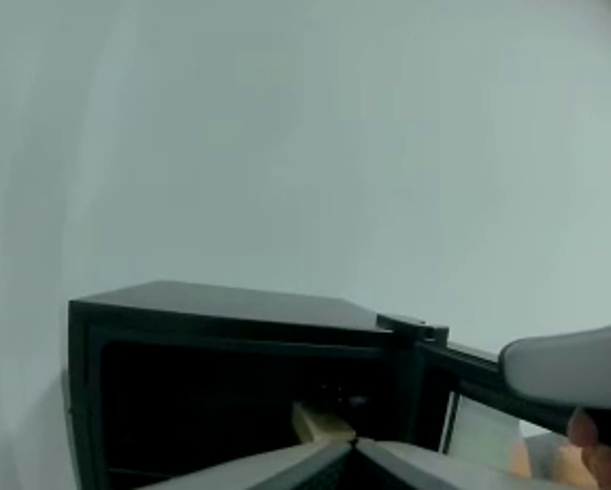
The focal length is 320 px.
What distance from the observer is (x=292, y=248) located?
0.673 meters

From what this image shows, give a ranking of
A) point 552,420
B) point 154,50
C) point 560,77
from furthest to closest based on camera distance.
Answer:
point 560,77 → point 154,50 → point 552,420

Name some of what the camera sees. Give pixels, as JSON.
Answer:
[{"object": "fridge", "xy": [226, 380]}]

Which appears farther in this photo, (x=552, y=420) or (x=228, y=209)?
(x=228, y=209)

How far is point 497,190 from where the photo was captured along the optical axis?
0.765 metres

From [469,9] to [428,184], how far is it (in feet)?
1.955

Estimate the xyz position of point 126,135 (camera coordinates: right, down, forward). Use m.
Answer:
(-0.368, -0.229, 0.621)

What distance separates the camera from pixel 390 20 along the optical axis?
2.418 feet

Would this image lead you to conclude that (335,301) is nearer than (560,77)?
Yes

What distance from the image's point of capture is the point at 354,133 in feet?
2.316

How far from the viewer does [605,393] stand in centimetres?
7.7

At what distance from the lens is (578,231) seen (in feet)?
2.682

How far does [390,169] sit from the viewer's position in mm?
717

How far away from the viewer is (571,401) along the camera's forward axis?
9.0 centimetres

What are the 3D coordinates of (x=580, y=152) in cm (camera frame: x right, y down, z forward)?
(89.2, -33.7, 83.5)

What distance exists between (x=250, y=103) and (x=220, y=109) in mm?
64

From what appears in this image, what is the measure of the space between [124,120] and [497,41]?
3.323 feet

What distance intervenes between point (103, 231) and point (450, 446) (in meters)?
0.692
